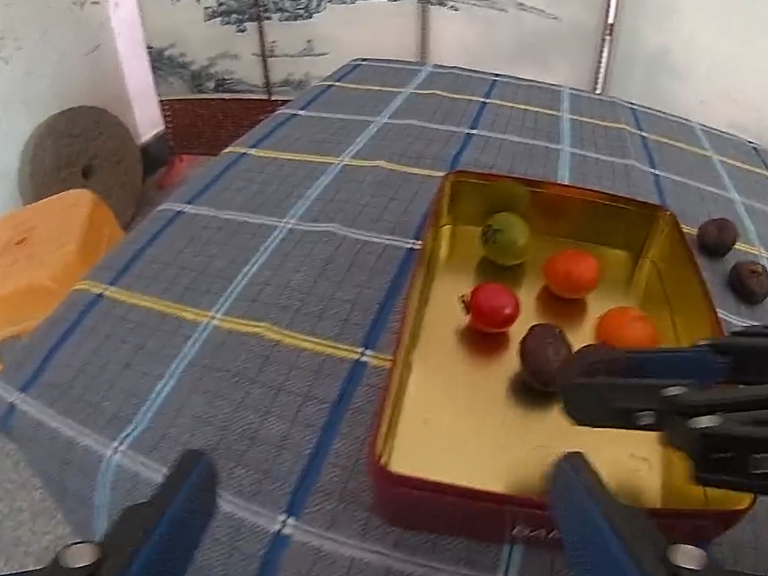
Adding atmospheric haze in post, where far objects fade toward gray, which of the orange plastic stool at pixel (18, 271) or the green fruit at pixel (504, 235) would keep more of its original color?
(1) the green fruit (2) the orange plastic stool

(1)

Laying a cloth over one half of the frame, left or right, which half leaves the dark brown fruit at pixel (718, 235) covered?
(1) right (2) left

(1)

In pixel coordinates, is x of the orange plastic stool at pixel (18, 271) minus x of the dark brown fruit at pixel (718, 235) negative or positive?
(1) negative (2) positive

(1)

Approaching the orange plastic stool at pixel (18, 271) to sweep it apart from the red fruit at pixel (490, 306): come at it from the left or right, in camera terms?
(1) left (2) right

(2)

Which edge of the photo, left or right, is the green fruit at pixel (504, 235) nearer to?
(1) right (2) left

(1)

